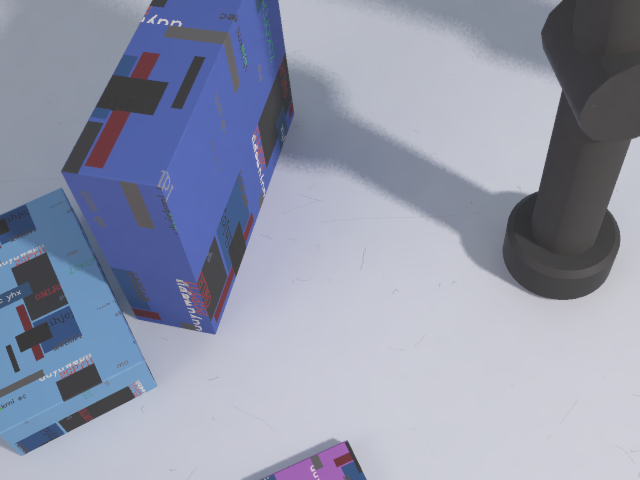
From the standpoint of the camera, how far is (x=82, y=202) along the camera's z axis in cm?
47.4

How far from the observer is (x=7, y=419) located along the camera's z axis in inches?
20.09

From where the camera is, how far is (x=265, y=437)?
0.53 metres

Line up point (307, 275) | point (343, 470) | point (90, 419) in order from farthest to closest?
point (307, 275) > point (90, 419) > point (343, 470)

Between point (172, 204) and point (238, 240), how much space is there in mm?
136

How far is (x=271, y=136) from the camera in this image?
24.89 inches

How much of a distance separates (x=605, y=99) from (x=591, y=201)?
103 mm

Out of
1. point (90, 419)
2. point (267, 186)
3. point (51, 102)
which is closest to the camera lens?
point (90, 419)

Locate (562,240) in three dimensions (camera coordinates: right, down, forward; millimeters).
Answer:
(157, 0, 540)

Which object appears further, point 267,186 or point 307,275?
point 267,186

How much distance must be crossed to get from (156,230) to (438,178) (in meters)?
0.25

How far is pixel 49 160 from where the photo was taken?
0.68 metres

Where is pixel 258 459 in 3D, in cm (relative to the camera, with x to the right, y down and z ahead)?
(-3.9, 13.8, 52.5)

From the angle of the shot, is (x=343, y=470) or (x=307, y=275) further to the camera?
(x=307, y=275)

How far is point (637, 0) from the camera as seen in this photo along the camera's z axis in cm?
37.7

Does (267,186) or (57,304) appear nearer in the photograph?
(57,304)

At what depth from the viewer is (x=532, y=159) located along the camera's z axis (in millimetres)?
644

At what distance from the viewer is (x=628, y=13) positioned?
384 mm

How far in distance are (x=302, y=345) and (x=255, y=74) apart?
0.614ft

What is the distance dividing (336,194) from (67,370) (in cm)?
23.6

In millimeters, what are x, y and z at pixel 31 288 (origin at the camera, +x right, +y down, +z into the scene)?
(-195, 33, 563)

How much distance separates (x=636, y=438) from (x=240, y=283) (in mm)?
281

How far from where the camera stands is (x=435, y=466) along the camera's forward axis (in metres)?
0.51
